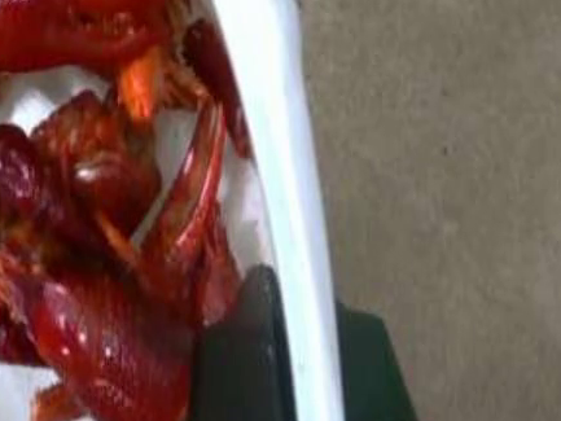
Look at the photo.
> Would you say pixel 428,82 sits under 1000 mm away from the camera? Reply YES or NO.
YES
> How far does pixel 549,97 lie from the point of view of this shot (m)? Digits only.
0.661
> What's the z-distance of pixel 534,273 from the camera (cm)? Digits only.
67.3
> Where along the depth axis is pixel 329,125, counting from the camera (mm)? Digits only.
789
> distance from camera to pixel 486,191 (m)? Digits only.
0.692
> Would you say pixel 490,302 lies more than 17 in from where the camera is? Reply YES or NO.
YES
